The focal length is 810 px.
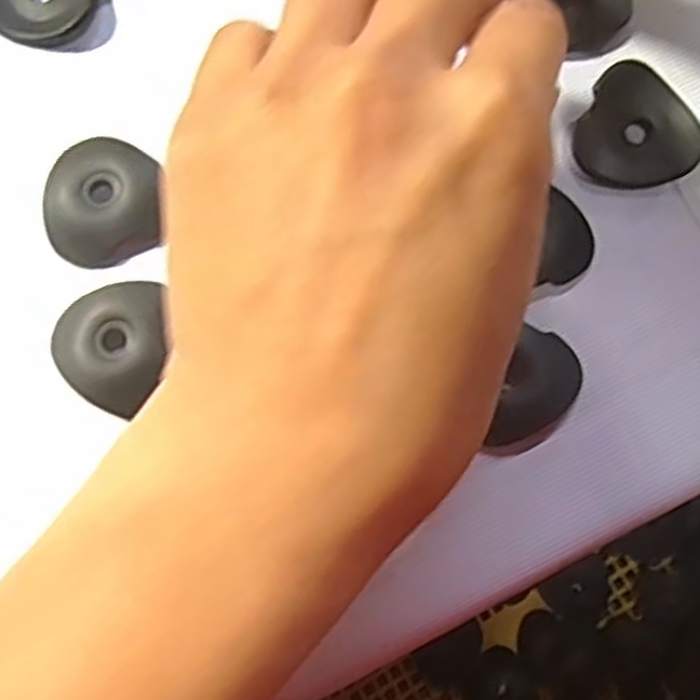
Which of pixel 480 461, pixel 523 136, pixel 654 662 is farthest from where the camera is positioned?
pixel 654 662

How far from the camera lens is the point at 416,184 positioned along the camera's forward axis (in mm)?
123

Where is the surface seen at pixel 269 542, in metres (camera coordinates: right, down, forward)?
(-0.013, 0.031, 0.132)

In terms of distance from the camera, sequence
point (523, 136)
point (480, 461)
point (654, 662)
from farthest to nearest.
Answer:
point (654, 662), point (480, 461), point (523, 136)

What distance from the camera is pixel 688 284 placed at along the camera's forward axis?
8.53 inches

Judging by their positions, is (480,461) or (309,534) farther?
(480,461)

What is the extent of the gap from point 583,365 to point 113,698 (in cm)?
13.8

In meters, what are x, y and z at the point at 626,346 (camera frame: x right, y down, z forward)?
(0.075, -0.001, 0.215)

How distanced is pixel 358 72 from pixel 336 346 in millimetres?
43

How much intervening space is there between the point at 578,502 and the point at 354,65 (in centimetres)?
13.5

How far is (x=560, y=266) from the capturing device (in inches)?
8.53

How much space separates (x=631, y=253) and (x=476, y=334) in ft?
0.353

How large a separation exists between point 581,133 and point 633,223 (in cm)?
2.9

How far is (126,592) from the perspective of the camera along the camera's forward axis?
135 millimetres

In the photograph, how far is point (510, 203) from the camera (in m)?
0.126

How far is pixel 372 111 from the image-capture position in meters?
0.122

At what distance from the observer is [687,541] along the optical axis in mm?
424

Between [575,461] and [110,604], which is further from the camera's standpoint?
[575,461]

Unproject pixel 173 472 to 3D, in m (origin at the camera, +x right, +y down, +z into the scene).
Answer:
(-0.029, 0.020, 0.136)

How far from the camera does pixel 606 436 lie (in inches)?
8.36

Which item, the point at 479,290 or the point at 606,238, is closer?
the point at 479,290

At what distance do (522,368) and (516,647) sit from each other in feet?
0.833

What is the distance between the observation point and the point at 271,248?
0.131 m
